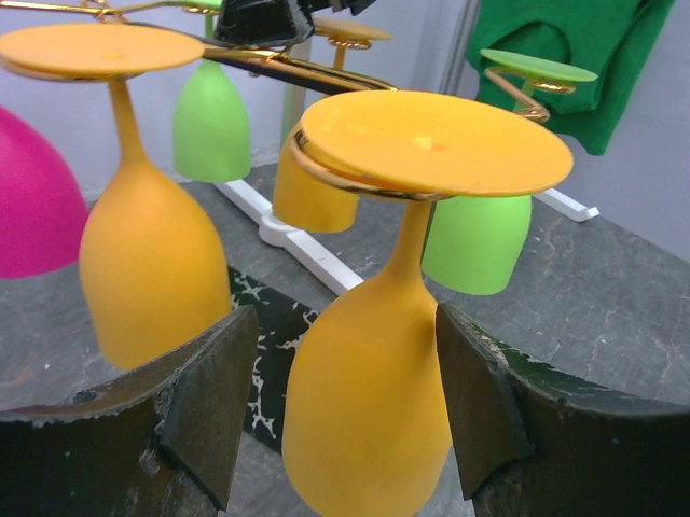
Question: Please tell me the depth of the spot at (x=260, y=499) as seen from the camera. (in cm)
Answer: 31.4

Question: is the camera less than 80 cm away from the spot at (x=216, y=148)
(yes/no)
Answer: Yes

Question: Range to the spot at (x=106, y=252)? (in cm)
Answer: 20.7

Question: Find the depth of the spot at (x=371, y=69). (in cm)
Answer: 77.9

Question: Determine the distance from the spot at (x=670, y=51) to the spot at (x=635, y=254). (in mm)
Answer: 317

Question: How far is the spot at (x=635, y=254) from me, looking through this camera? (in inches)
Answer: 25.9

